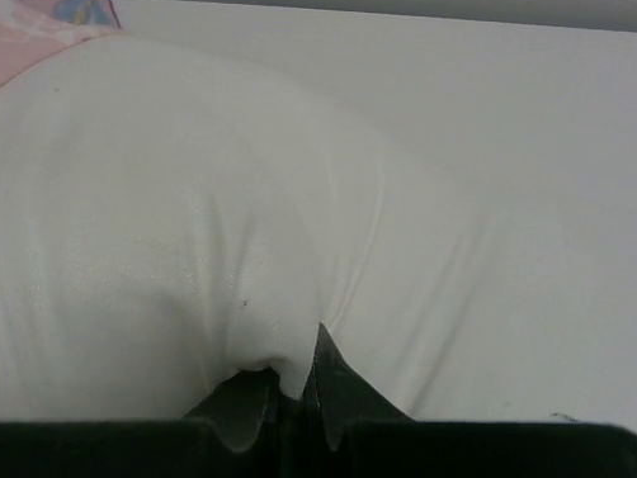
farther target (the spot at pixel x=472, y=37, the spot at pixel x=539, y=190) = the spot at pixel x=472, y=37
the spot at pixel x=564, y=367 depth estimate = 0.292 meters
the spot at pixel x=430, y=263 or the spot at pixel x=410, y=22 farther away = the spot at pixel x=410, y=22
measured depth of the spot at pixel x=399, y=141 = 0.382 meters
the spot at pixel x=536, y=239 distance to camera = 0.335 meters
